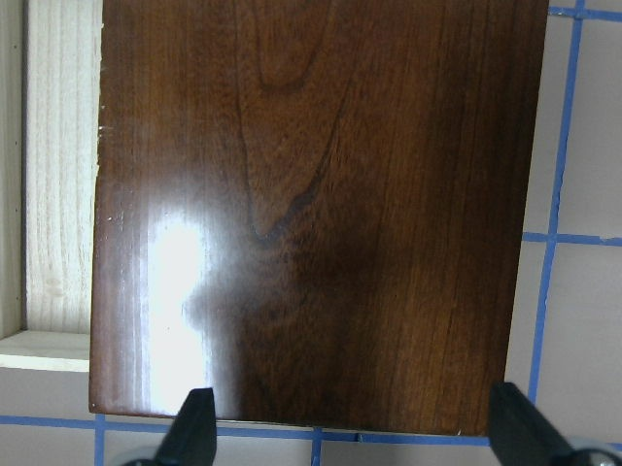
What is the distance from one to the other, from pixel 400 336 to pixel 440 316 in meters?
0.028

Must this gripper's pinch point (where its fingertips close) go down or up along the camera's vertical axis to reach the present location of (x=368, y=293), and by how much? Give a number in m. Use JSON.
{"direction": "up", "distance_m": 0.021}

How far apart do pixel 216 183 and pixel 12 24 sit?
21.6 centimetres

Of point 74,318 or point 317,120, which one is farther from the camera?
point 74,318

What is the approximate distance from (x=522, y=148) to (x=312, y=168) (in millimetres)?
128

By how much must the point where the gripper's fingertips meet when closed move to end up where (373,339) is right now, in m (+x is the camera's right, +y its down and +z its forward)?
(0.025, 0.008, 0.121)

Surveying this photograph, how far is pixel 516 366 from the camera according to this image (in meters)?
0.513

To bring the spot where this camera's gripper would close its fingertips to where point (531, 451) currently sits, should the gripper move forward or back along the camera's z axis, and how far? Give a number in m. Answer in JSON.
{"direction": "back", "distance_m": 0.044}

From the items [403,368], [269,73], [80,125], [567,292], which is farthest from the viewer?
[567,292]

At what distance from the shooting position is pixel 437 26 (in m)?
0.264

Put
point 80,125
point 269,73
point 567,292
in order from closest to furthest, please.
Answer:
point 269,73 < point 80,125 < point 567,292

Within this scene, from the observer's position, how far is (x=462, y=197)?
10.82 inches

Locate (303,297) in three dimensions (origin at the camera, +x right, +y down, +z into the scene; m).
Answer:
(-0.006, 0.039, 0.278)

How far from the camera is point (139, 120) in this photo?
0.264 m

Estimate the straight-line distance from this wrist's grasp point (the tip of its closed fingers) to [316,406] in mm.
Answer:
135

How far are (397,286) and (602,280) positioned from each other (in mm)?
358

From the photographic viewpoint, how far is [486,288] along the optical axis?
11.05 inches

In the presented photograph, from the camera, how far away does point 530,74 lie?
268 millimetres

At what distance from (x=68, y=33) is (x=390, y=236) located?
0.289 metres

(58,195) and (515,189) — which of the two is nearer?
(515,189)

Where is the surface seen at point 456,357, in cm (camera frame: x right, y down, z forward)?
(9.0, 7.8, 28.4)

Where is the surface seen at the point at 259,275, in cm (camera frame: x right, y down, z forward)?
(-3.3, 2.5, 27.5)

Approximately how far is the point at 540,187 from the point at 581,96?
0.352 ft

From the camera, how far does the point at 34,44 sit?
13.50 inches

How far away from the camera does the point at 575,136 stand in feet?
1.616

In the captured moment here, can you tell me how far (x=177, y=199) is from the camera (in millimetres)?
269
